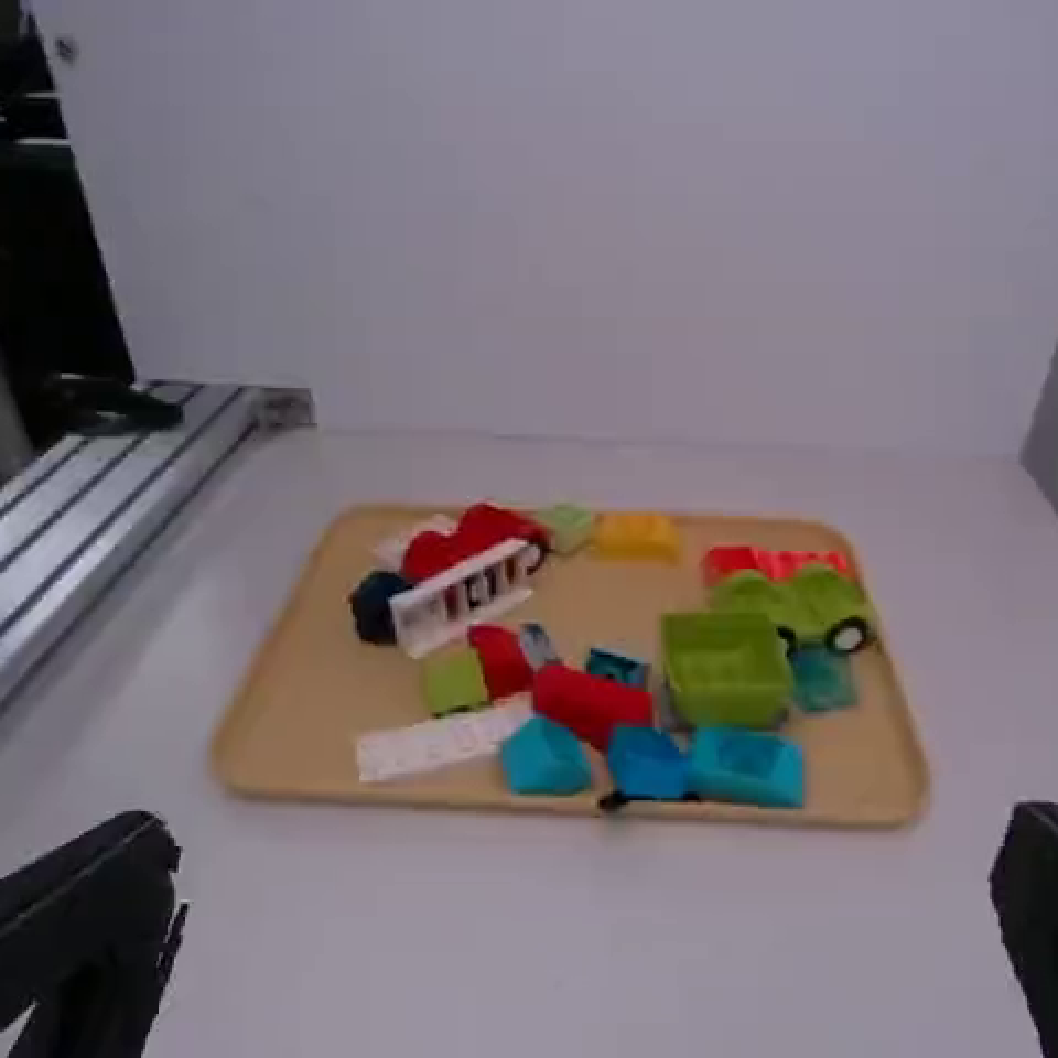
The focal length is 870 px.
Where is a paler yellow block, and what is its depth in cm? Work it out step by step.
Pixel: (633, 534)
Edges: (596, 533), (677, 538)
Size in pixels = √((677 - 596)² + (538 - 533)²) = 81 px
Real size ≈ 5.7 cm
Depth = focal length × real size / size in pixels = 870 × 5.7 / 81 = 61.2 cm
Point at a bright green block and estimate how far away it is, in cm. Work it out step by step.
Pixel: (457, 688)
Edges: (445, 649), (460, 711)
Size in pixels = √((460 - 445)² + (711 - 649)²) = 64 px
Real size ≈ 3.6 cm
Depth = focal length × real size / size in pixels = 870 × 3.6 / 64 = 48.9 cm
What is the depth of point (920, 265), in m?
0.66
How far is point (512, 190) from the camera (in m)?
0.66
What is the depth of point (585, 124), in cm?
62.4
